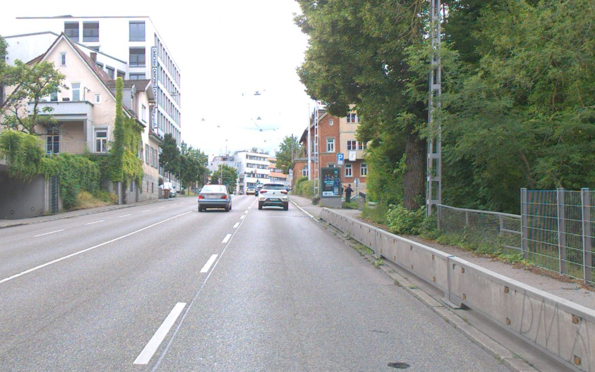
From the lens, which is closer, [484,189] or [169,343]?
[169,343]

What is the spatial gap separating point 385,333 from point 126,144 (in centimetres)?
5294

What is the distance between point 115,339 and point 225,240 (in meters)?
11.8

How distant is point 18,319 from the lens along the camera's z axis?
7790 millimetres

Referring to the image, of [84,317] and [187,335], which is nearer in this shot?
[187,335]

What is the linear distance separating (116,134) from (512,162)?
42149mm

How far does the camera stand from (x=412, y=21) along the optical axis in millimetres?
19269

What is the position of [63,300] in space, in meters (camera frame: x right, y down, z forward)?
(-3.03, 1.42, 8.95)

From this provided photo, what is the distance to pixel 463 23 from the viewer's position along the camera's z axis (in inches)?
791

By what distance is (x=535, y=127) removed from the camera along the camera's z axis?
16.5 metres

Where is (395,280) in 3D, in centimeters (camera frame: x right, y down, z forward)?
(158, 145, 1124)

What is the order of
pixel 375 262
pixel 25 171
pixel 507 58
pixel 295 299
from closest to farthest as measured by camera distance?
1. pixel 295 299
2. pixel 375 262
3. pixel 507 58
4. pixel 25 171

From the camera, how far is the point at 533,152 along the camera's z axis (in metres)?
15.4

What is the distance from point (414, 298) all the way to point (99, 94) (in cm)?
5265

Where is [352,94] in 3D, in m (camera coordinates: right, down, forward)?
(1.84, -2.90, 23.15)

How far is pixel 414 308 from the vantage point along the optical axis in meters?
8.65

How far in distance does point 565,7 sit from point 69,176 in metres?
36.5

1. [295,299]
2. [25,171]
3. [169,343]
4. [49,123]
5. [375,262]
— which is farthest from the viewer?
[49,123]

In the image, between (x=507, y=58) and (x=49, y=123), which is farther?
(x=49, y=123)

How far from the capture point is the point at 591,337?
16.8 feet

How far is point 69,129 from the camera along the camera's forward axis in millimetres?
57826

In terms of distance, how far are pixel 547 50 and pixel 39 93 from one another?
4261 centimetres

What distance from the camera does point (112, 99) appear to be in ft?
191
